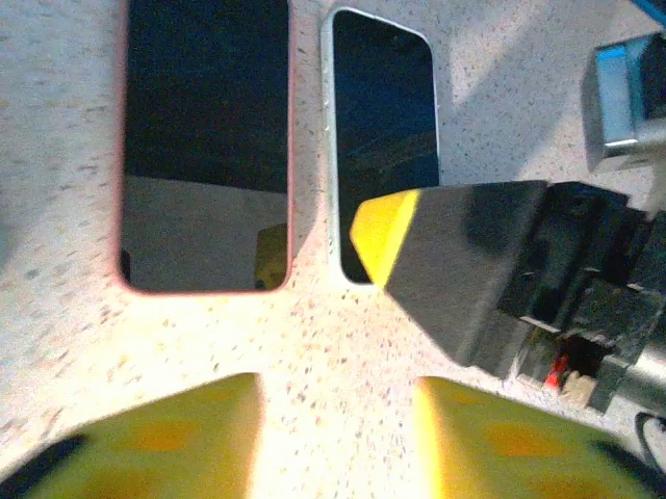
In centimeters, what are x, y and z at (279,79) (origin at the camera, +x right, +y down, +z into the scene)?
(-2.5, -7.9, 18.8)

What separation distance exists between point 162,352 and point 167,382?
1.2 cm

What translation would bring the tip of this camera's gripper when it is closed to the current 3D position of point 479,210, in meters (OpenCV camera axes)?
(0.042, -0.046, 0.027)

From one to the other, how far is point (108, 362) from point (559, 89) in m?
0.375

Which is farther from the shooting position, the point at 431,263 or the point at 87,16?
the point at 87,16

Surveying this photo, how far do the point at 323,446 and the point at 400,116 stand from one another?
0.179 m

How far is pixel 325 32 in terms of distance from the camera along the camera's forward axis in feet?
0.698

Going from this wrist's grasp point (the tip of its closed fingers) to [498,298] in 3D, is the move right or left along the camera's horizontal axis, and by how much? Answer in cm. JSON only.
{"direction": "right", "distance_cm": 4.8}

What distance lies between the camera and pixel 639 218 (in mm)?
114

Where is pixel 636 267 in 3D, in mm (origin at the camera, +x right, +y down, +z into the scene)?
(81, 5, 108)

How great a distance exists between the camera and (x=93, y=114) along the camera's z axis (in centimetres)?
15.7

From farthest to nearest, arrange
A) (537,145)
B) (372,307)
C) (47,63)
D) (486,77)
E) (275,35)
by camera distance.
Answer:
1. (537,145)
2. (486,77)
3. (372,307)
4. (275,35)
5. (47,63)

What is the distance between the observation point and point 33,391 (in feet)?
0.462

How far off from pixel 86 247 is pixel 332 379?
124 millimetres

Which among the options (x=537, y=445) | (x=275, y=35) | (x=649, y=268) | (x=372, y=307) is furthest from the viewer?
(x=372, y=307)

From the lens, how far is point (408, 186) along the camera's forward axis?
0.226m

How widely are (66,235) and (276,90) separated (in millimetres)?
107

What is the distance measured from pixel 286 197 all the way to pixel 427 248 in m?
0.081

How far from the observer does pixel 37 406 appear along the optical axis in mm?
141

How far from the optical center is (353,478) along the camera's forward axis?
0.204 m

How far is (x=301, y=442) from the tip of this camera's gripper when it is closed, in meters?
0.114

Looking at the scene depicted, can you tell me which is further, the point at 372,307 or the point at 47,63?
the point at 372,307

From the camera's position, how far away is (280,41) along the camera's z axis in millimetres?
190

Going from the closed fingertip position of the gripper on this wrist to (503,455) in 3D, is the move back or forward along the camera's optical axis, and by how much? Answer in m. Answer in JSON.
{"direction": "back", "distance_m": 0.034}

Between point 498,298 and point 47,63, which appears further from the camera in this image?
point 47,63

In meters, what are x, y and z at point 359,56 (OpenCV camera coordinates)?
(0.014, -0.103, 0.216)

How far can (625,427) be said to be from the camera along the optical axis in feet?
1.138
